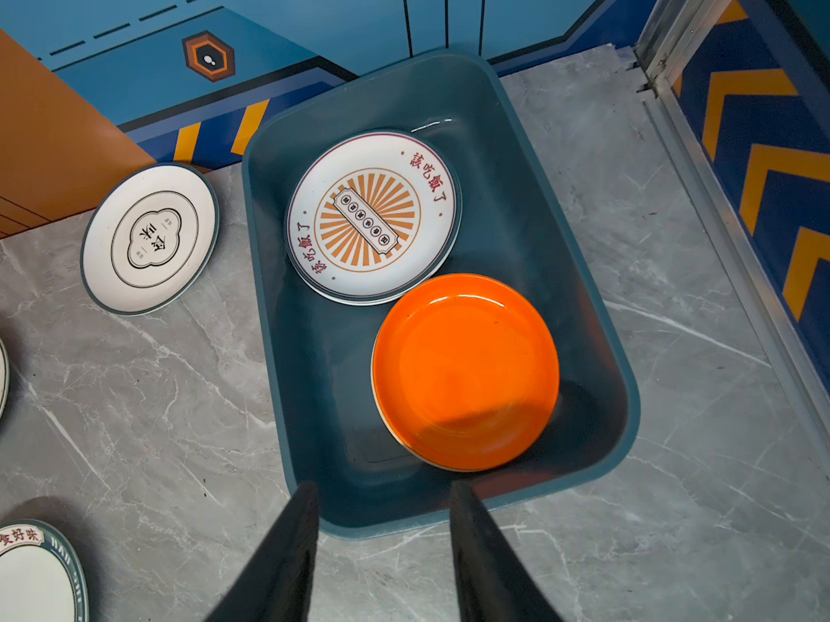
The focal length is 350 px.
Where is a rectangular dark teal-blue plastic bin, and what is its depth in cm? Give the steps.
Pixel: (382, 493)
Endpoints: (263, 339), (577, 247)
Span in the image = √((577 − 263)² + (339 − 247)²) = 327 px
Actual span ≈ 24.9 cm
Depth = focal length × actual span ÷ span in the image = 350 × 24.9 ÷ 327 = 26.7 cm
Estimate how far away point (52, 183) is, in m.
0.431
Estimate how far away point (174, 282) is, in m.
0.396
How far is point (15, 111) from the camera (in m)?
0.343
